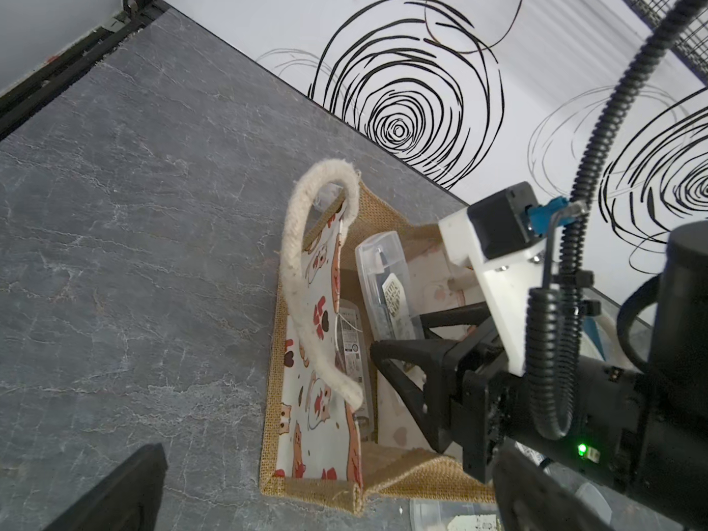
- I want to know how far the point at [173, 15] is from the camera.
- The distance from the camera to the point at [173, 15] is 46.0 cm.
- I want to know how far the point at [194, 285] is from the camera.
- The distance from the camera to the point at [194, 285] is 32.2 cm.
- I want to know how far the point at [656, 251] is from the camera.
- The distance from the camera to the point at [656, 251] is 68.9 cm.
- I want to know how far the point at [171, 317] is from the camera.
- The distance from the camera to the point at [171, 317] is 29.9 cm.
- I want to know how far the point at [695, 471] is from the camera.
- The distance from the camera to the point at [695, 471] is 14.7 cm.
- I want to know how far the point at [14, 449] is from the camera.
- The distance from the camera to the point at [14, 449] is 21.4 cm.
